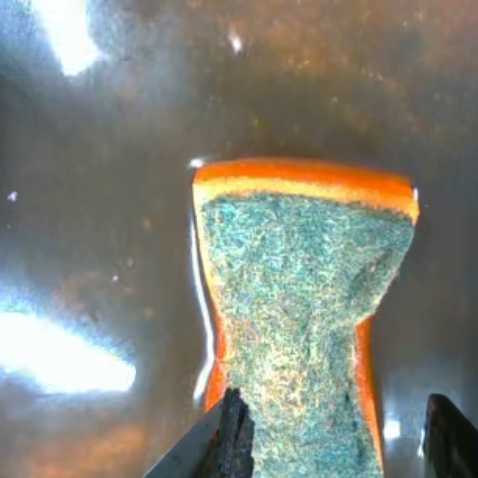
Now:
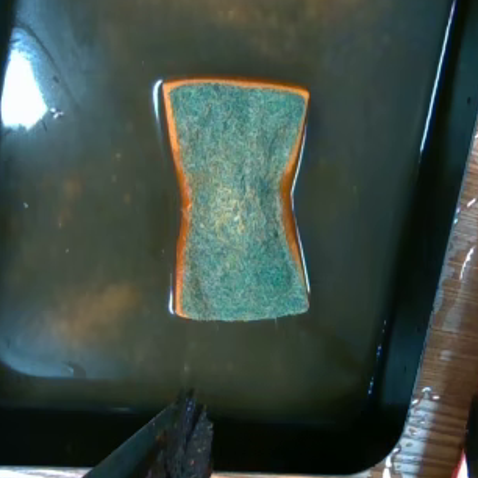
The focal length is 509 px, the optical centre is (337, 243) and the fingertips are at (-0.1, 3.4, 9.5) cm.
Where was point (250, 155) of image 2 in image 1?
[321, 304]
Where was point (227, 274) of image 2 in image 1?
[274, 460]
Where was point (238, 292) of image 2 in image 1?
out of view
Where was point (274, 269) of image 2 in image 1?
[340, 449]
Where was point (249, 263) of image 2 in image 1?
[306, 450]
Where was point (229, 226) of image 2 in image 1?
[282, 405]
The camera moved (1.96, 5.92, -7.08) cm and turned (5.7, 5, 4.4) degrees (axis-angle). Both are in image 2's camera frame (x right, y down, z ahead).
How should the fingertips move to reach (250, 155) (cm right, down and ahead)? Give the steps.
In image 1: (321, 304)
Lens distortion: small
Corrected for the turn = (321, 304) rotated by (-5.7, -5, -4.4) degrees = (282, 360)
Shift in y = 360 − 155 = 205 px
Pixels from centre = 360 − 243 = 117 px
Depth = (focal length × move down − pixels from centre × move ahead) ÷ shift = (509 × 5.92 − 117 × (-7.08)) ÷ 205 = (3013.28 − (-828.36)) ÷ 205 = 3841.64 ÷ 205 = 18.7 cm
Right of the camera = (x − centre x) × depth ÷ focal length = (250 − 337) × 18.7 ÷ 509 = -3.2 cm
Down from the camera = (y − centre y) × depth ÷ focal length = (155 − 243) × 18.7 ÷ 509 = -3.2 cm
Offset = (right, down, depth) − fingertips = (-3.2, -3.2, 18.7) − (-0.1, 3.4, 9.5) = (-3.1, -6.6, 9.2) cm
Between the fingers? no
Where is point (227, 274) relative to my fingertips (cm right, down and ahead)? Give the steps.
In image 1: (274, 460)
Lens distortion: small
Corrected for the turn = (274, 460) rotated by (-5.7, -5, -4.4) degrees = (244, 533)
Shift in y = 533 − 274 = 259 px
Pixels from centre = 533 − 243 = 290 px
Depth = (focal length × move down − pixels from centre × move ahead) ÷ shift = (509 × 5.92 − 290 × (-7.08)) ÷ 259 = (3013.28 − (-2053.2)) ÷ 259 = 5066.48 ÷ 259 = 19.6 cm
Right of the camera = (x − centre x) × depth ÷ focal length = (227 − 337) × 19.6 ÷ 509 = -4.2 cm
Down from the camera = (y − centre y) × depth ÷ focal length = (274 − 243) × 19.6 ÷ 509 = 1.2 cm
Offset = (right, down, depth) − fingertips = (-4.2, 1.2, 19.6) − (-0.1, 3.4, 9.5) = (-4.1, -2.2, 10.1) cm
Between the fingers? no
